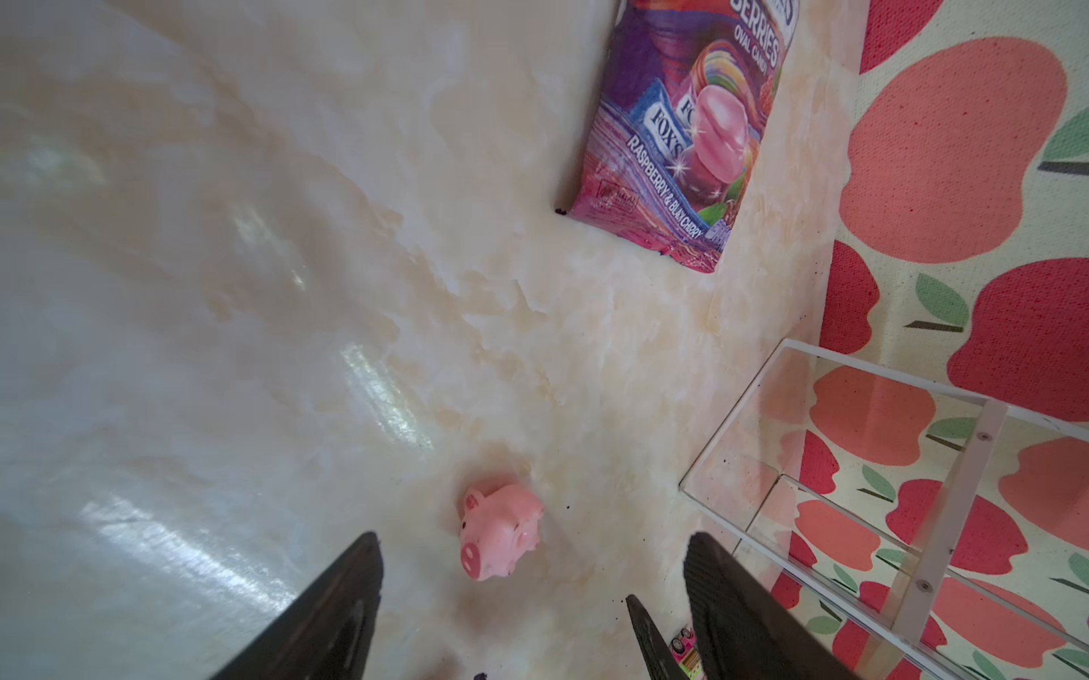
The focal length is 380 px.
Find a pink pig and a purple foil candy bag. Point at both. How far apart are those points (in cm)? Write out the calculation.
Pink pig: pixel (497, 534), depth ≈ 16.5 cm
Purple foil candy bag: pixel (693, 67), depth ≈ 15.6 cm
Difference across the image ≈ 20.0 cm
Depth difference = 16.5 - 15.6 = 0.9 cm
Total distance = √(difference across the image² + depth difference²) = √(20.0² + 0.9²) = 20.0 cm
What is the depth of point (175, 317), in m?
0.100
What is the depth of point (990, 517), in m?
0.511
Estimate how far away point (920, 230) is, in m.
0.384
